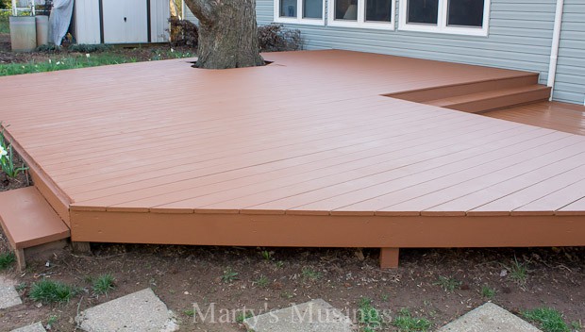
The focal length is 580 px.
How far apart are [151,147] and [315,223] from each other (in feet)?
4.20

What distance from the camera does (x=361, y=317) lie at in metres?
2.15

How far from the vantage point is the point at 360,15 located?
313 inches

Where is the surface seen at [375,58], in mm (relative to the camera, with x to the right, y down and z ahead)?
(1056, -1382, 7391)

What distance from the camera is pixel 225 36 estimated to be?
265 inches

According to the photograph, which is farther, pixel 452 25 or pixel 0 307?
pixel 452 25

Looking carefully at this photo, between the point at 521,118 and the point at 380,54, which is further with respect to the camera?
the point at 380,54

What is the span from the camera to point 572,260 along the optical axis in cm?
268

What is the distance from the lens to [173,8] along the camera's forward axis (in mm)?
12062

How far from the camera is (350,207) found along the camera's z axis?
2.39 meters

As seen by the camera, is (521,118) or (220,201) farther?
(521,118)

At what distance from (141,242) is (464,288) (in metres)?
1.37

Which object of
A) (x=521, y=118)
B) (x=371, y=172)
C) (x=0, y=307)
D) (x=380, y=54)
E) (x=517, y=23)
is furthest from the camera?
(x=380, y=54)

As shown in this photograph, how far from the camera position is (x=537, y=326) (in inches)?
83.2

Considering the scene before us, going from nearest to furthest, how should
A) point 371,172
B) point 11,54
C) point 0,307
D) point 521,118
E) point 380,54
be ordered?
point 0,307 → point 371,172 → point 521,118 → point 380,54 → point 11,54

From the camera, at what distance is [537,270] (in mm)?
2580

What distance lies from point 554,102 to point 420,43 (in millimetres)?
1946

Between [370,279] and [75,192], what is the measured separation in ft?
4.35

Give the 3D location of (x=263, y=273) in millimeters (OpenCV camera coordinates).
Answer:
(-124, 465, 2484)

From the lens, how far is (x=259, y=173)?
110 inches

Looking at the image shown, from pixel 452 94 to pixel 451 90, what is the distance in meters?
0.05

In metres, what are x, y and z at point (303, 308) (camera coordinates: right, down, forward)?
(0.04, 0.54, 2.19)

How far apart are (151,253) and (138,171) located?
0.42m
